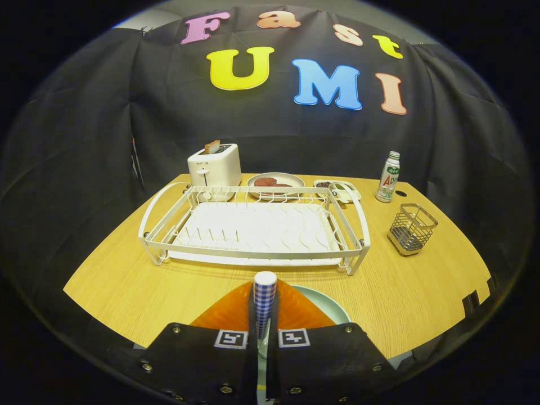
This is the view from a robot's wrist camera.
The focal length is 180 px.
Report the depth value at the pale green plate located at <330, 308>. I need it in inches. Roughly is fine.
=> It's roughly 9 in from the lens.
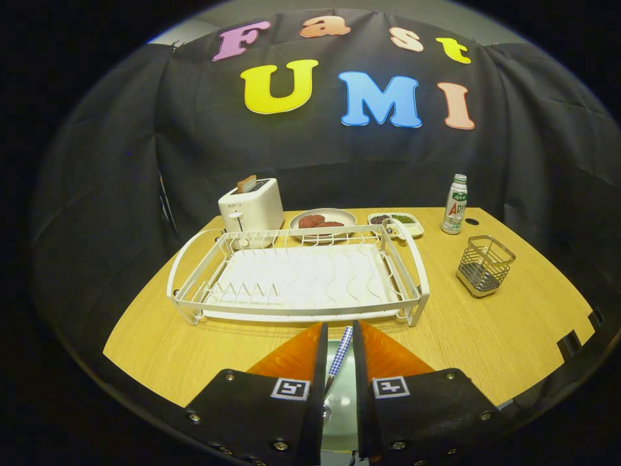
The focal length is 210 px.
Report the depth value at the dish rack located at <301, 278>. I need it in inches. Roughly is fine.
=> It's roughly 17 in from the lens.
